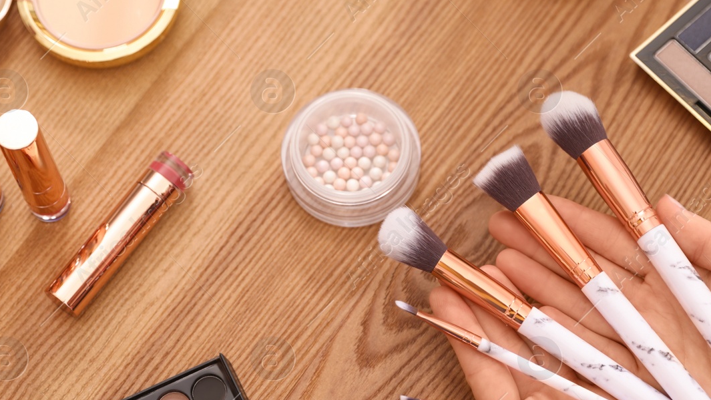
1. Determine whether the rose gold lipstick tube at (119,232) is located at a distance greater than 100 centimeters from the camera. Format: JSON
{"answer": false}
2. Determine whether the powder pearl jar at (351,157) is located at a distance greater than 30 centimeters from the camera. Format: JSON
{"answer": true}
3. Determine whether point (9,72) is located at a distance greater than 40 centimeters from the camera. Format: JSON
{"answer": true}
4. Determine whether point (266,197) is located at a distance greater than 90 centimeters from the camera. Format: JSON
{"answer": false}
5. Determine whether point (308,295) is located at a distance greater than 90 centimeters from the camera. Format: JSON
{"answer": false}
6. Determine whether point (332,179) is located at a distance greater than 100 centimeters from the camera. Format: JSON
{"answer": false}
